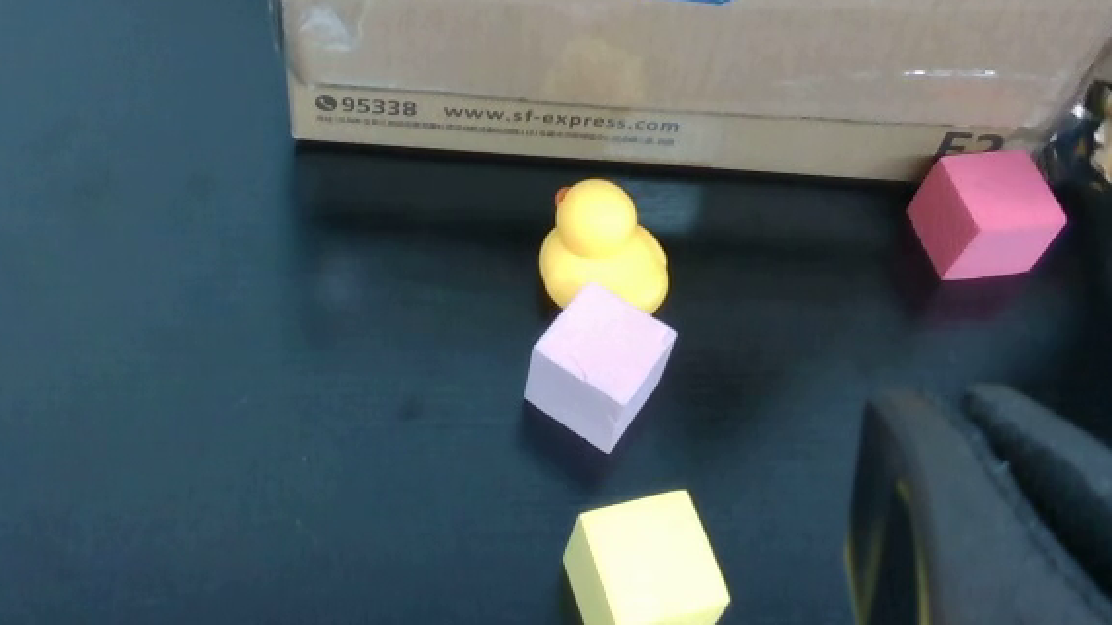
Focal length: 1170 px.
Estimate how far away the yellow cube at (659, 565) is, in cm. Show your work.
Physical size ≈ 4.8 cm
Edges: (569, 587), (713, 553)
Size in the image = √((713 - 569)² + (587 - 553)²) = 148 px
Depth = focal length · physical size / size in the image = 1170 · 4.8 / 148 = 37.9 cm
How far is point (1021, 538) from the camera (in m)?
0.083
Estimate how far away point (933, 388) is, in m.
0.445
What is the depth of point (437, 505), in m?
0.401
